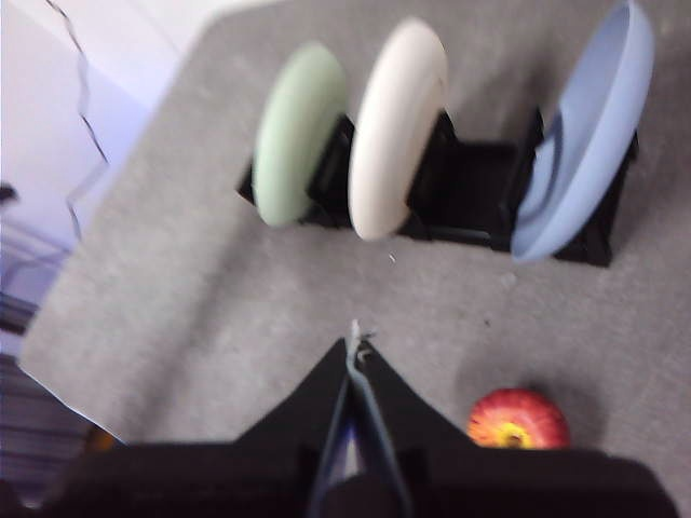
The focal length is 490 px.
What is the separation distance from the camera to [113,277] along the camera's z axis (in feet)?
2.564

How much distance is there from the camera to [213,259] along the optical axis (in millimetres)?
678

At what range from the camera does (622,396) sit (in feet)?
1.202

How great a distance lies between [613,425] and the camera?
0.361 m

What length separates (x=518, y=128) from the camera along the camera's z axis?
1.691ft

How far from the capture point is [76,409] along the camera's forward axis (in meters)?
0.690

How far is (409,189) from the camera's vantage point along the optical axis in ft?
1.534

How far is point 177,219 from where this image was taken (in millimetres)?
762

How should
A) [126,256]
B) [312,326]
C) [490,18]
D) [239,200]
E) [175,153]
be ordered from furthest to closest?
1. [175,153]
2. [126,256]
3. [239,200]
4. [490,18]
5. [312,326]

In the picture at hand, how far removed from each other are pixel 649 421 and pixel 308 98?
1.269 ft

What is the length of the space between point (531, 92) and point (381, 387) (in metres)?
0.508

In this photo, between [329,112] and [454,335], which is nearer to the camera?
[454,335]

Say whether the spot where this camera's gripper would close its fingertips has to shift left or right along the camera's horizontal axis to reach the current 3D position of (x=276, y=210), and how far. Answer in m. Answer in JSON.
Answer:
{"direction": "left", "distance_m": 0.077}

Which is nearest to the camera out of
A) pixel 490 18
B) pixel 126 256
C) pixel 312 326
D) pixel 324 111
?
pixel 324 111

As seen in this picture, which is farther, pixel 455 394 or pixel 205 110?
pixel 205 110

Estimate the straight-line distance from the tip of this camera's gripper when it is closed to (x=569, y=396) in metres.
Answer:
0.314

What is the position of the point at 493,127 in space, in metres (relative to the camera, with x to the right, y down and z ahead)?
(0.153, -0.142, 0.533)

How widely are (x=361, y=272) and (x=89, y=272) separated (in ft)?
1.773

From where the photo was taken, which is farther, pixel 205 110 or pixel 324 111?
pixel 205 110

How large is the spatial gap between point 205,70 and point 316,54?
53.8cm

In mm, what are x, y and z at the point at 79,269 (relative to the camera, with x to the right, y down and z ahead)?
(-475, 20, 846)

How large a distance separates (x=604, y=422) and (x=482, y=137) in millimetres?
310

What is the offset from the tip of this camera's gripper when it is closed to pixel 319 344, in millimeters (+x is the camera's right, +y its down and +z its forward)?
(-38, 69, 391)

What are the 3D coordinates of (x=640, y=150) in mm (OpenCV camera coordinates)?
(255, -95, 436)

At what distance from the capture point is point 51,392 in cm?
73.8

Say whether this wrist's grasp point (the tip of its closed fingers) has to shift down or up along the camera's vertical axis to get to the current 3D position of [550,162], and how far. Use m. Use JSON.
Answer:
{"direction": "up", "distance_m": 0.108}
